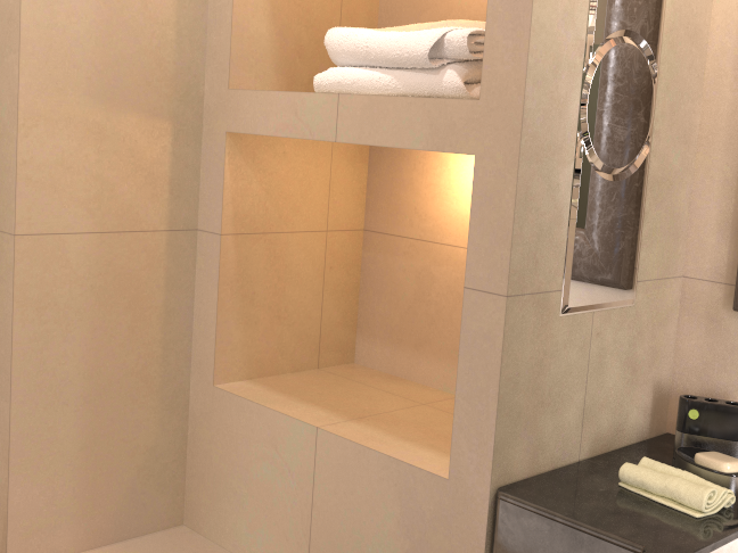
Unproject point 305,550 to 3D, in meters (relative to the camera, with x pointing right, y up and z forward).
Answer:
(-0.11, -0.48, 1.78)

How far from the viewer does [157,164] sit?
6.15 feet

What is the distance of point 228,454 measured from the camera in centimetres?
193

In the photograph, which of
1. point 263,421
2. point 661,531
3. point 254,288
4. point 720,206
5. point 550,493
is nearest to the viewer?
point 661,531

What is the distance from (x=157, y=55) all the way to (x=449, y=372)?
0.83 m

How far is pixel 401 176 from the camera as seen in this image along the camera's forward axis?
2079 mm

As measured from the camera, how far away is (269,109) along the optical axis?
1.78 m

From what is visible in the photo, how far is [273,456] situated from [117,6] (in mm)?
848

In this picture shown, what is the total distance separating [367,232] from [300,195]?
0.20m

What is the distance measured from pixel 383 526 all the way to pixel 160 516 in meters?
0.58

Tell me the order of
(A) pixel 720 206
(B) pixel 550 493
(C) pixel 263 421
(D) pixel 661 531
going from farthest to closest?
(C) pixel 263 421 > (A) pixel 720 206 > (B) pixel 550 493 > (D) pixel 661 531

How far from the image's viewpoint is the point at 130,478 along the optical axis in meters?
1.95

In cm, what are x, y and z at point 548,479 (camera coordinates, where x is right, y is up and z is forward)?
(27, -30, 152)

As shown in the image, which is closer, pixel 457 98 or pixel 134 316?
pixel 457 98

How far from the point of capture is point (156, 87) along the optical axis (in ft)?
6.06

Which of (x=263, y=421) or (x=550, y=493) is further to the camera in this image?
(x=263, y=421)

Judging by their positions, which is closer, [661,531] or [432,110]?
[661,531]

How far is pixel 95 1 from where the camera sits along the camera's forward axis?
1735mm

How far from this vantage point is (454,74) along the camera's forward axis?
1.53 metres

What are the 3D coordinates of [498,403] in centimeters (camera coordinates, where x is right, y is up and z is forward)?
(19, -18, 145)

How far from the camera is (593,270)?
1.56 meters

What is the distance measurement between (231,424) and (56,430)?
316 mm

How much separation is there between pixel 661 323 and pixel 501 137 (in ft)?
1.75
